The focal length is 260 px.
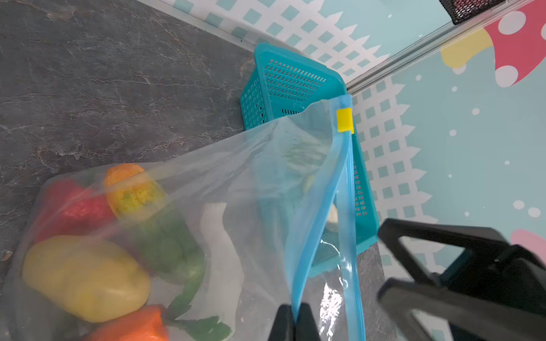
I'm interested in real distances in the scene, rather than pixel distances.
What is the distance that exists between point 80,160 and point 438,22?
78.0cm

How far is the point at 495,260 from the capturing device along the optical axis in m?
0.158

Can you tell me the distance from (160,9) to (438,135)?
2.222ft

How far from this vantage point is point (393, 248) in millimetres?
178

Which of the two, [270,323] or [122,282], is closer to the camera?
[122,282]

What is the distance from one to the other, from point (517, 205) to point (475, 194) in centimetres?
7.7

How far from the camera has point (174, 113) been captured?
0.411 metres

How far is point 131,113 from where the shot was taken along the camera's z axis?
1.212 ft

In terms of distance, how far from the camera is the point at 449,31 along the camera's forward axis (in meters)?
0.619

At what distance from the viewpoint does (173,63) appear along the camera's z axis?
0.430 metres

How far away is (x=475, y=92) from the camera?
59.3 cm

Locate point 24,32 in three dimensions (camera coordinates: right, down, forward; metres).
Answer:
(-0.280, -0.146, 0.317)

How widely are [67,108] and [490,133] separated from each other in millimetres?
787

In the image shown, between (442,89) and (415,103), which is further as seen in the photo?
(415,103)

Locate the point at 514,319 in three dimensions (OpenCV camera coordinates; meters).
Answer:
(0.107, 0.062, 0.107)

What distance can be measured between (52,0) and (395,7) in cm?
60.2

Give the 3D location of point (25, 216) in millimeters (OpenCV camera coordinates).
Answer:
(-247, 43, 279)

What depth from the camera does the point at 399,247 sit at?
6.95 inches

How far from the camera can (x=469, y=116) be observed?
599mm

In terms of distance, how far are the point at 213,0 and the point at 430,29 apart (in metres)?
0.540

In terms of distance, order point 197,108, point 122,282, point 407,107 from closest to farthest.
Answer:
1. point 122,282
2. point 197,108
3. point 407,107

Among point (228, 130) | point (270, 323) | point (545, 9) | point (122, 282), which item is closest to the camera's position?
point (122, 282)

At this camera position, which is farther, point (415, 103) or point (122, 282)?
point (415, 103)
